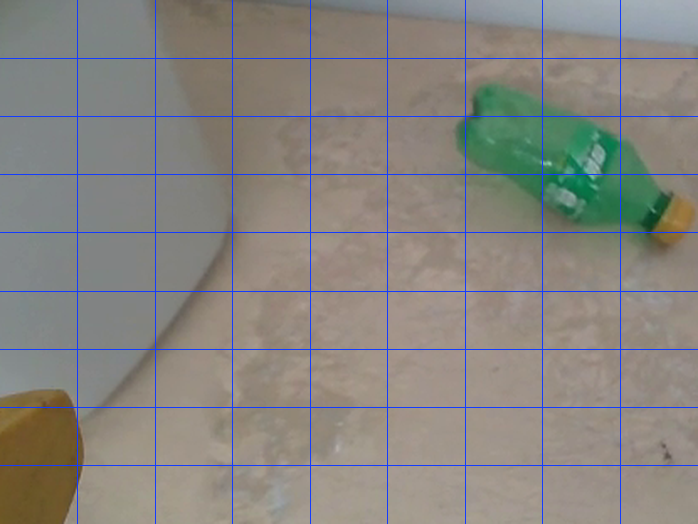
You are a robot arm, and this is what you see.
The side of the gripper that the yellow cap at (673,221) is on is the right.
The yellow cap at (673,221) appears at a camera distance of 41.7 cm.
